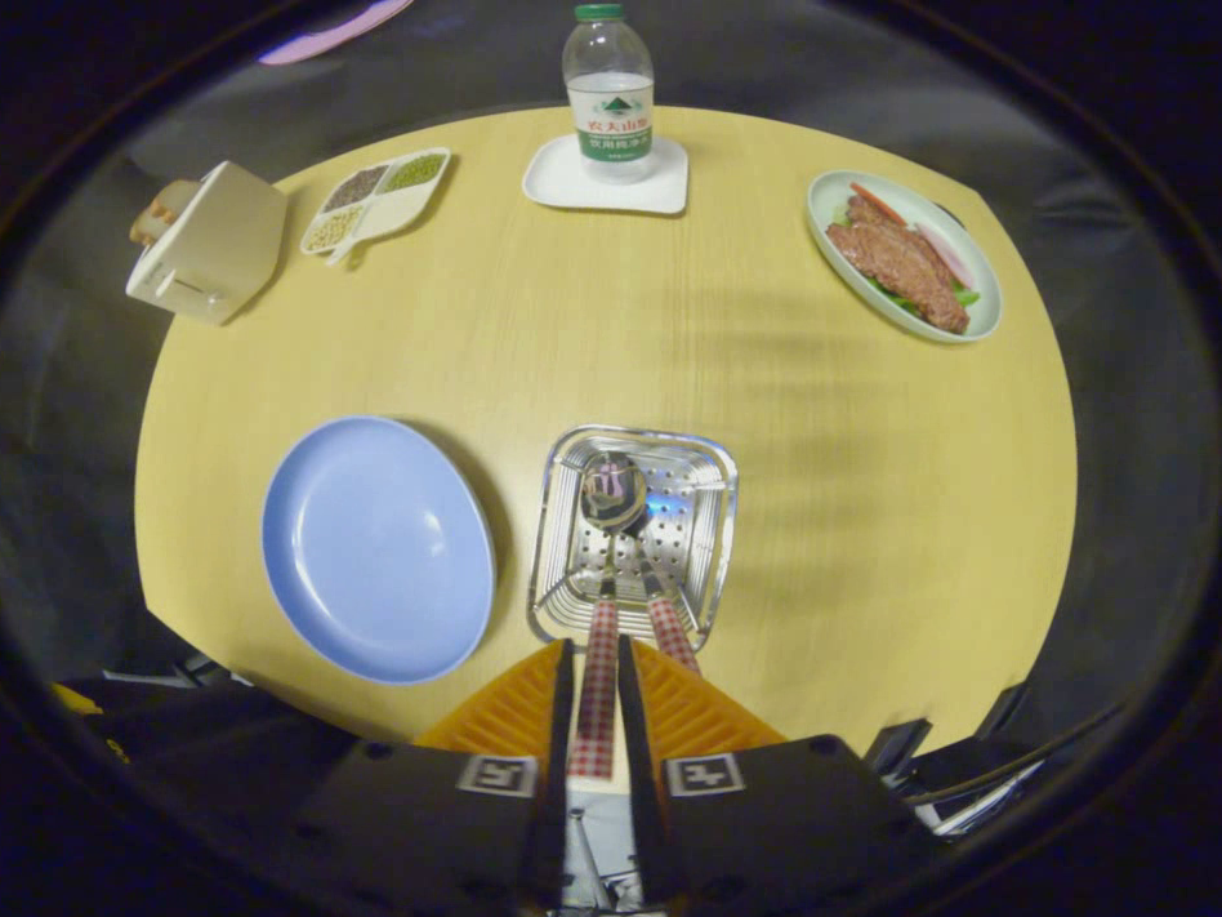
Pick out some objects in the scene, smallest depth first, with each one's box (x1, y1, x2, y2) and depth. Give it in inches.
cooked steak: [826, 197, 969, 334]; 8.7 in
white square plate: [522, 133, 688, 215]; 10.6 in
blue plate: [262, 417, 494, 685]; 10.8 in

